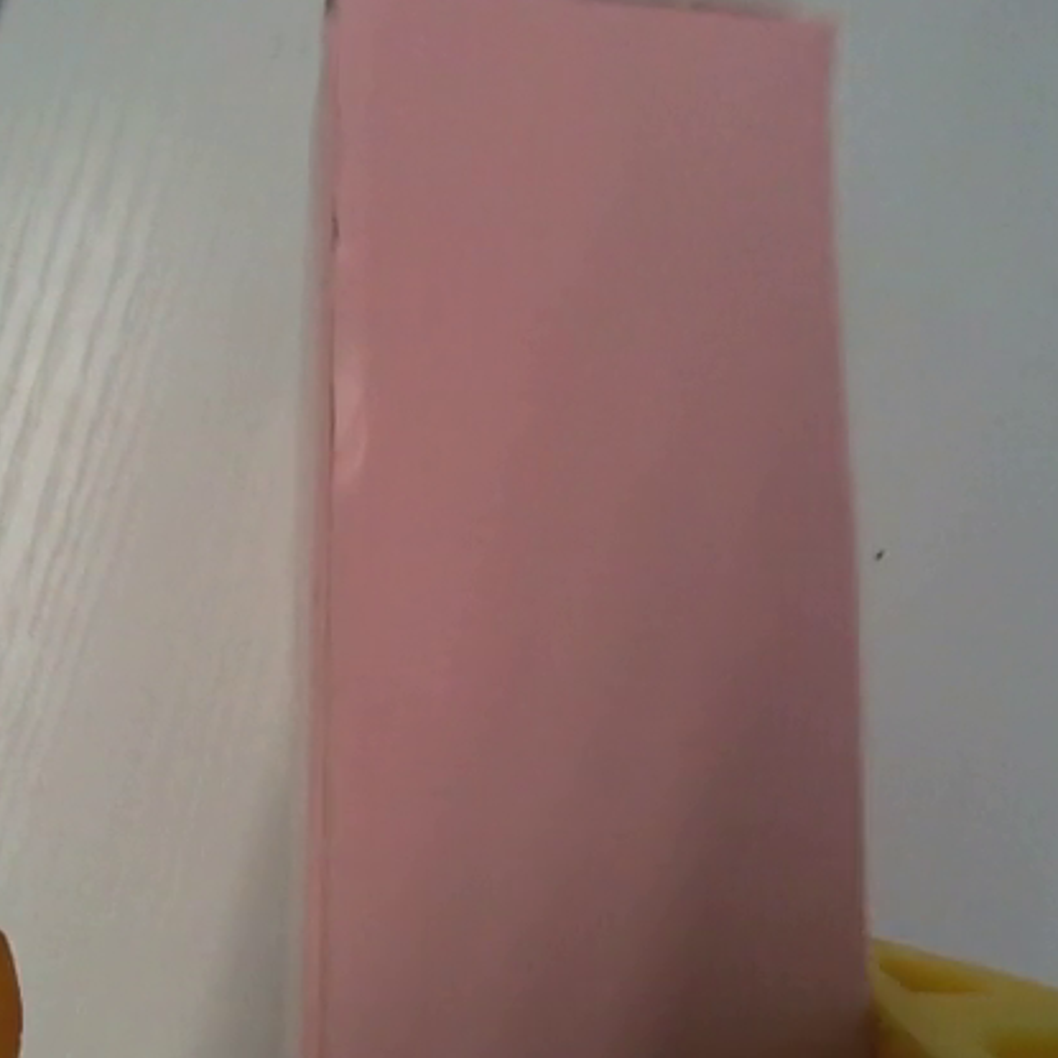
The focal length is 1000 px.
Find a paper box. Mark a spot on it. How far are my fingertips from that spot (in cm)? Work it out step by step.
Where the fingertips would meet: at (404, 972), depth ≈ 9.4 cm
Paper box: at (582, 569), depth ≈ 7.6 cm
Forward = object depth − fingertip depth = 7.6 − 9.4 = -1.8 cm
Right of the fingertips ≈ 1.3 cm
Down from the fingertips ≈ -3.7 cm
Distance = √(forward² + right² + down²) = √((-1.8)² + 1.3² + (-3.7)²) = 4.3 cm
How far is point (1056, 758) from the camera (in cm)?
17.8
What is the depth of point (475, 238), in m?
0.078
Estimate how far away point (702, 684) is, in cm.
7.8
